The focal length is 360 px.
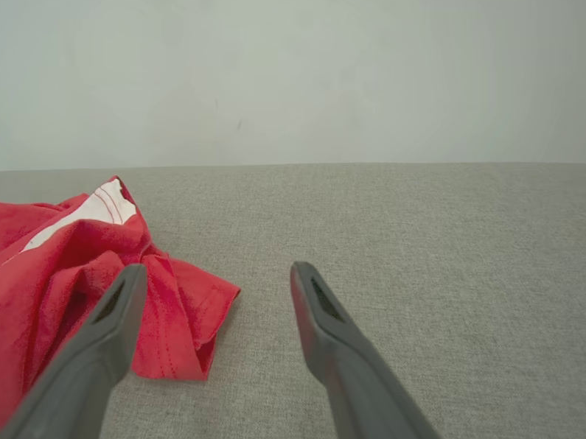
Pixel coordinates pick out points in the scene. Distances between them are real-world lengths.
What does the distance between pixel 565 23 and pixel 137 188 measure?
567 mm

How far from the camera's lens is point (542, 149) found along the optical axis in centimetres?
59.8

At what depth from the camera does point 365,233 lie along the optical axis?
290mm

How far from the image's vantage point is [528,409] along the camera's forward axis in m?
0.170

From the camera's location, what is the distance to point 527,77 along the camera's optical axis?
1.832ft

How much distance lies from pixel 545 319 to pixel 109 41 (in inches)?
25.35

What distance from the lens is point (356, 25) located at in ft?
1.778

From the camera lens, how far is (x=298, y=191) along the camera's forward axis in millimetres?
359

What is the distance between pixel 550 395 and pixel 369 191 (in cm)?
21.8

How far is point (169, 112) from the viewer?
60.5 cm

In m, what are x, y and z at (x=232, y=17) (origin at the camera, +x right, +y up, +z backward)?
(-0.088, 0.287, -0.542)

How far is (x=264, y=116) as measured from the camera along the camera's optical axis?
0.602 meters

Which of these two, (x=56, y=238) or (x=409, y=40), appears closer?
(x=56, y=238)

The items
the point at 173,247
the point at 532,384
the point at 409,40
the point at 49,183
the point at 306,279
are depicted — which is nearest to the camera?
the point at 306,279

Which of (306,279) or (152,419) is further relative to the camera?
(152,419)

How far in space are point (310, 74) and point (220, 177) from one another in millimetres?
262

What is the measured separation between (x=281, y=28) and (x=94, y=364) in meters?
0.564

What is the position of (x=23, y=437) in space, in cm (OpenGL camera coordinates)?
(-4.4, -3.6, -4.9)

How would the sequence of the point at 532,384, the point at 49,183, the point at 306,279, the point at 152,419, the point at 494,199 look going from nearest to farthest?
1. the point at 306,279
2. the point at 152,419
3. the point at 532,384
4. the point at 494,199
5. the point at 49,183

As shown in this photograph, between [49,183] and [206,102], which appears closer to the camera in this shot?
[49,183]

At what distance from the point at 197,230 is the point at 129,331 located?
213mm

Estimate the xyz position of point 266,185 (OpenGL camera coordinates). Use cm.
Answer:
(-2.8, 3.4, -37.4)

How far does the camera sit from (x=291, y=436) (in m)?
0.155
